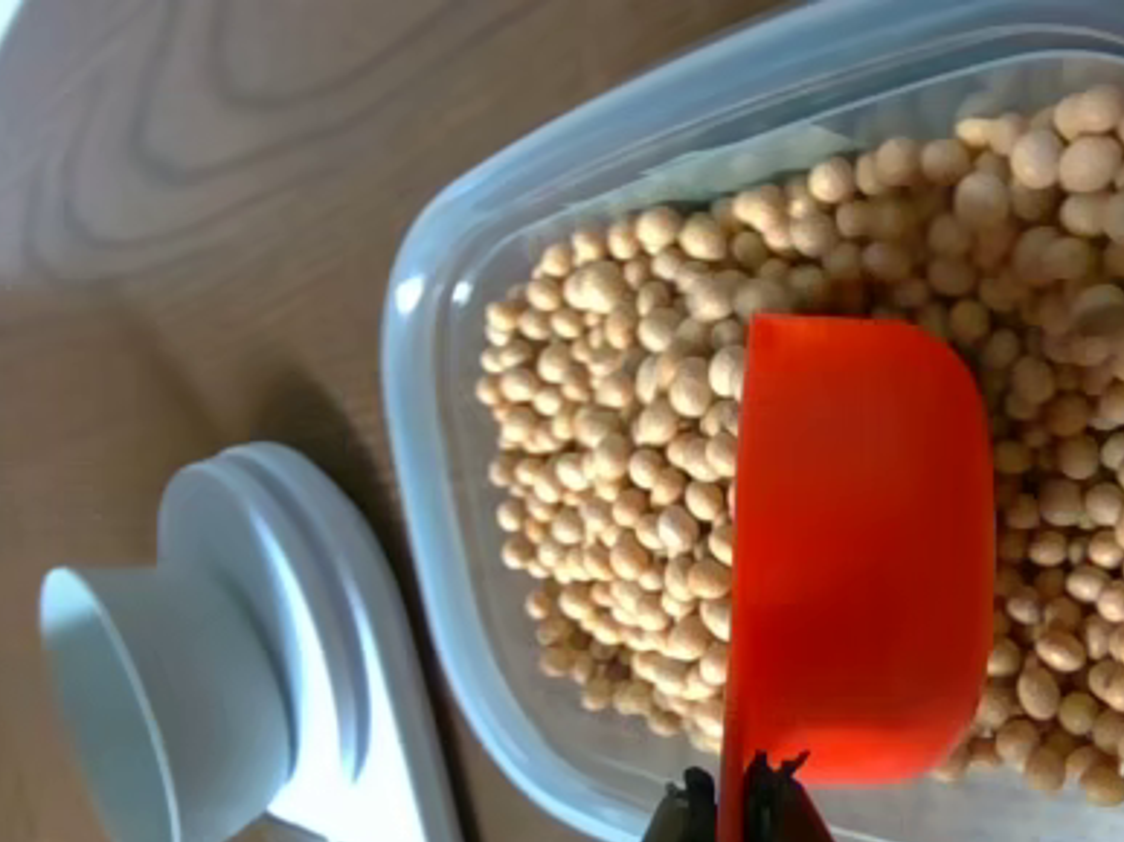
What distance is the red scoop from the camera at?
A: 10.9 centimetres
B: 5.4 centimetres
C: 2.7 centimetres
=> A: 10.9 centimetres
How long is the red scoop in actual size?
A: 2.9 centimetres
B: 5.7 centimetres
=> B: 5.7 centimetres
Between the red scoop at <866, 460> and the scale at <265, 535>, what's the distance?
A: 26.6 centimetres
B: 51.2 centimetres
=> A: 26.6 centimetres
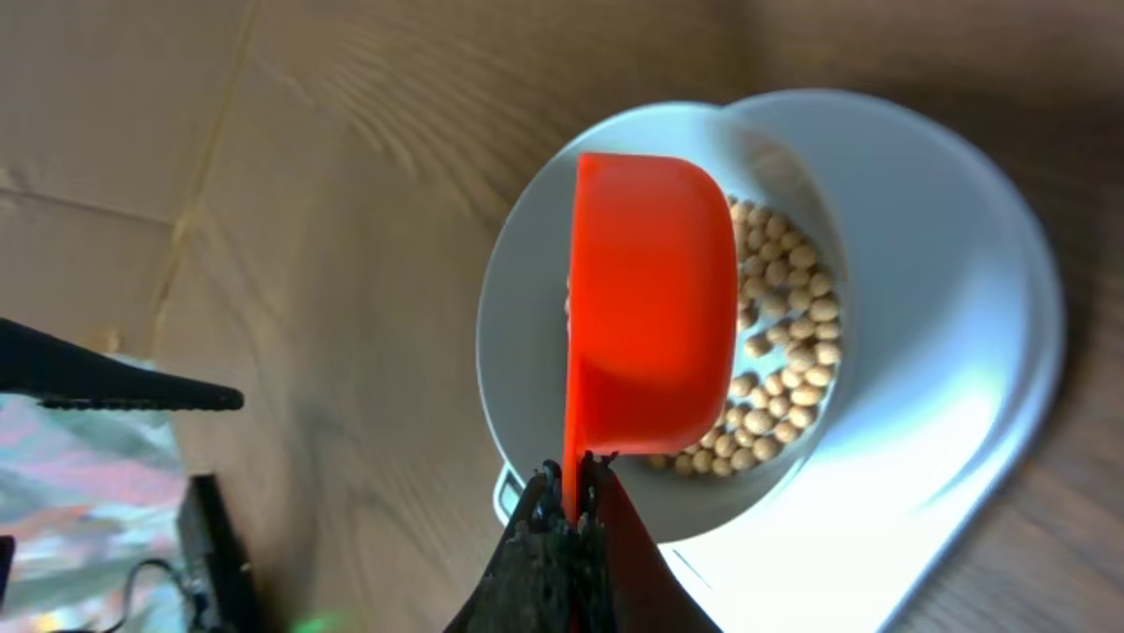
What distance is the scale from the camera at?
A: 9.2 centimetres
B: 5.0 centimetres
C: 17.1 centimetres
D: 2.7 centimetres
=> C: 17.1 centimetres
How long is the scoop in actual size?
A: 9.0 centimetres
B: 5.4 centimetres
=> B: 5.4 centimetres
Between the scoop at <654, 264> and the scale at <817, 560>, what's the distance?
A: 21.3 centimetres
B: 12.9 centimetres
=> B: 12.9 centimetres
